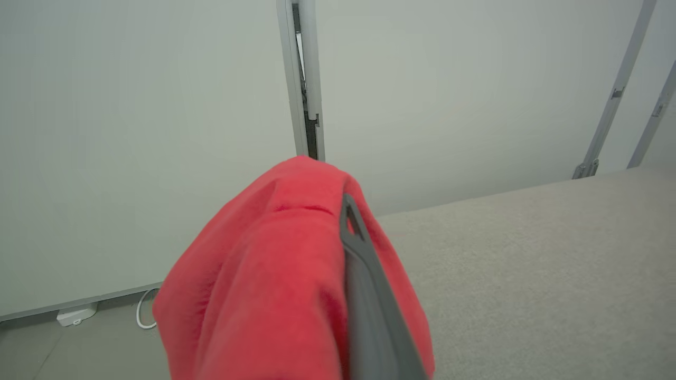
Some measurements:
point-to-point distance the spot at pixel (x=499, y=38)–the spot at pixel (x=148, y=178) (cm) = 95
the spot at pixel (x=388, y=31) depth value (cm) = 58
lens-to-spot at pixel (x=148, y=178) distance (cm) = 59
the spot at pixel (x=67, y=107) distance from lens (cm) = 48
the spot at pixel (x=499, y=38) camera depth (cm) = 66
